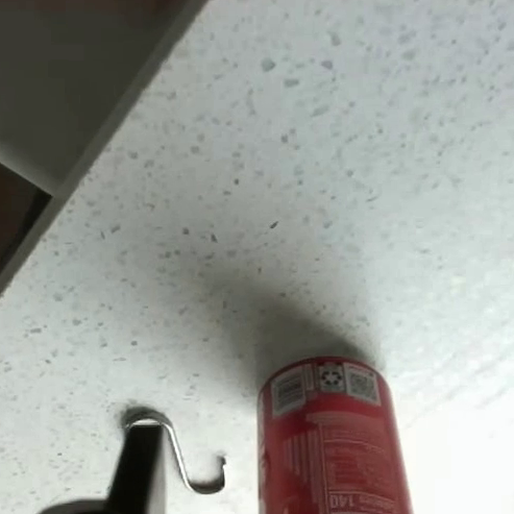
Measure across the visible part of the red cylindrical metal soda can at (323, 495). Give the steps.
Real span ~ 6.0 cm
Endpoints: (260, 506), (405, 481)
Span in pixels = sqrt((405 - 260)**2 + (506 - 481)**2) = 147 px
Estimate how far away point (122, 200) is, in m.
0.30
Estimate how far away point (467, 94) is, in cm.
26.8
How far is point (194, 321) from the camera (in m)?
0.34
